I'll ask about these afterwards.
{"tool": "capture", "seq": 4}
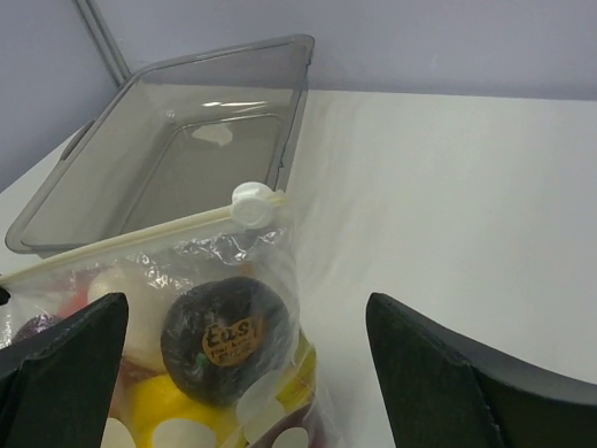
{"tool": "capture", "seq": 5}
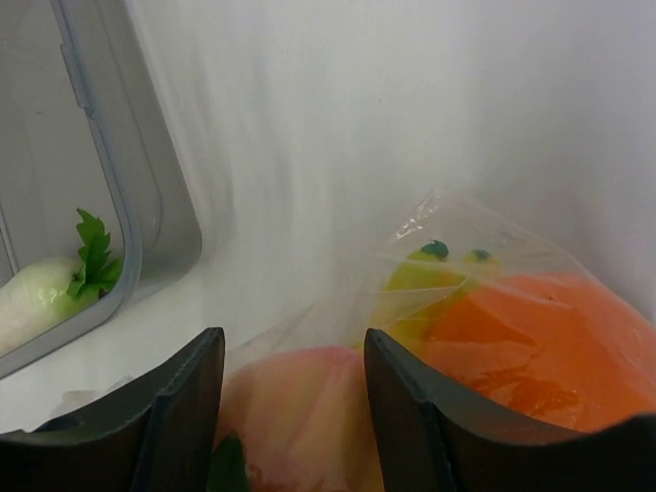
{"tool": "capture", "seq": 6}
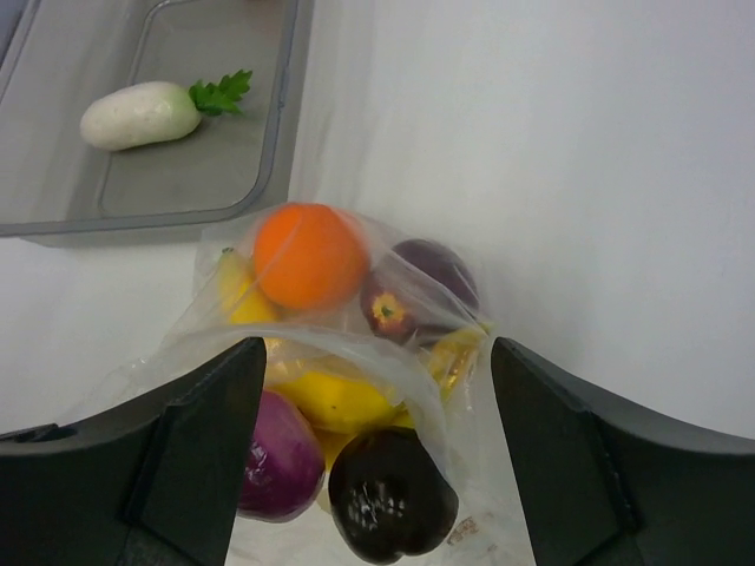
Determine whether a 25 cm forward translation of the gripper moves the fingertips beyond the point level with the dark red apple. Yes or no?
Yes
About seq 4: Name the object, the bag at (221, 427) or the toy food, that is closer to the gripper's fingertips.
toy food
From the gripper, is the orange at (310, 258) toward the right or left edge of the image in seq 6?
left
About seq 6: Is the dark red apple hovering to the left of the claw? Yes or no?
No
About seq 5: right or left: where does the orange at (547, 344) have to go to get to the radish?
left
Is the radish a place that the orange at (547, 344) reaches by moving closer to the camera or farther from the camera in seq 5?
farther
